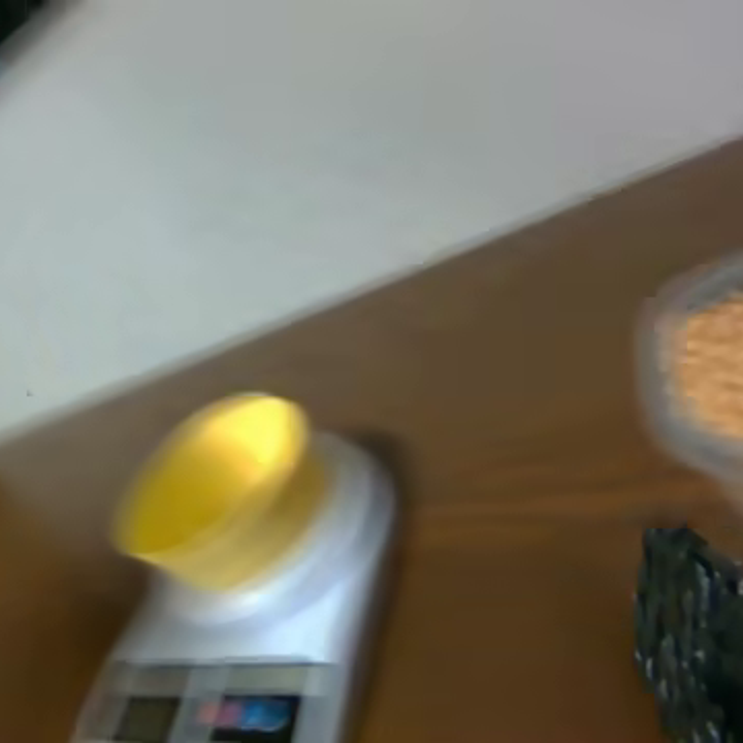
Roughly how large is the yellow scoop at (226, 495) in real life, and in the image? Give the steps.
Real span ≈ 11.4 cm
Opposite edges: (180, 578), (282, 399)
Apparent span = √((282 - 180)² + (578 - 399)²) = 206 px
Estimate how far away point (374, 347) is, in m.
0.560
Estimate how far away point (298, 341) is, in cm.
66.1
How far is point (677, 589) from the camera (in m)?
0.080
